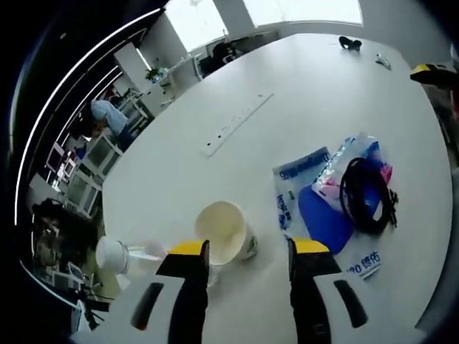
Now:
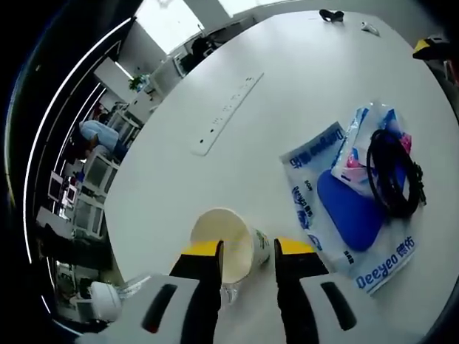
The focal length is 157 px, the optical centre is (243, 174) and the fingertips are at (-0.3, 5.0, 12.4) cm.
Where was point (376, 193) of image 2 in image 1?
[345, 210]
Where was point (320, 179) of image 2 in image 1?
[301, 192]
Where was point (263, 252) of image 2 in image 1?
[250, 247]
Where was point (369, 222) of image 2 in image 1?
[338, 233]
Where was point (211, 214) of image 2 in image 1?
[216, 206]
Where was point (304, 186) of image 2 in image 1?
[288, 195]
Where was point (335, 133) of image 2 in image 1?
[322, 156]
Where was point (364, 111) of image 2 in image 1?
[352, 140]
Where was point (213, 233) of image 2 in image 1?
[213, 224]
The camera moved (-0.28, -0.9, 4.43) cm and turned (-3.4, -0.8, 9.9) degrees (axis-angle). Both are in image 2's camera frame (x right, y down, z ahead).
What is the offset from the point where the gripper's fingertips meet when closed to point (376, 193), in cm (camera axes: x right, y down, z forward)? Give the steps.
Same point in image 1: (345, 210)
Lens distortion: too large to triangulate
Depth by eye ≈ 11.1 cm
Right of the camera ≈ 13.0 cm
Down from the camera ≈ 1.9 cm
From the fingertips = (right, down, depth) - fingertips = (13.0, 1.9, 11.1) - (-0.3, 5.0, 12.4) = (13.3, -3.1, -1.3) cm
Between the fingers? no
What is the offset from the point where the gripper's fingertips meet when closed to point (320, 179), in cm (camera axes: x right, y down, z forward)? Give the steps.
Same point in image 1: (301, 192)
Lens distortion: too large to triangulate
Depth by eye ≈ 18.2 cm
Right of the camera ≈ 9.8 cm
Down from the camera ≈ 0.7 cm
From the fingertips = (right, down, depth) - fingertips = (9.8, 0.7, 18.2) - (-0.3, 5.0, 12.4) = (10.1, -4.3, 5.8) cm
Between the fingers? no
